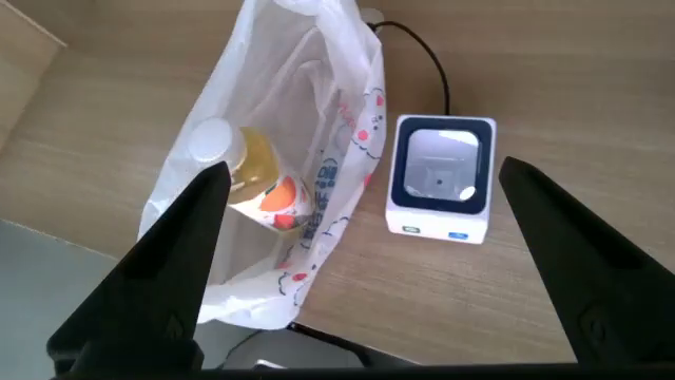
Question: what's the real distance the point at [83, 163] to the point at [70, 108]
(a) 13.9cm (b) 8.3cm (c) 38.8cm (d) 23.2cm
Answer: (a) 13.9cm

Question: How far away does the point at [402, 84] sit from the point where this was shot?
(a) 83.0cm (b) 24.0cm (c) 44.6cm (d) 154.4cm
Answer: (c) 44.6cm

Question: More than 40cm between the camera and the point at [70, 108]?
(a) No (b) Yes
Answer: (b) Yes

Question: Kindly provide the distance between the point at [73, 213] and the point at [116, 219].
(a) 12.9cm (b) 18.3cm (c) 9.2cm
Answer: (c) 9.2cm

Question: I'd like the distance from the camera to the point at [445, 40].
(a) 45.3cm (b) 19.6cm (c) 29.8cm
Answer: (a) 45.3cm

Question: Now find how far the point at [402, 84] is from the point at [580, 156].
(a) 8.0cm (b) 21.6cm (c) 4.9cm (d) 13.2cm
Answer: (b) 21.6cm

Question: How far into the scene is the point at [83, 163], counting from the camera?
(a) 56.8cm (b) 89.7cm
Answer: (a) 56.8cm

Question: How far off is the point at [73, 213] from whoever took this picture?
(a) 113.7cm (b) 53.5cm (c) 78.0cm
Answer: (b) 53.5cm

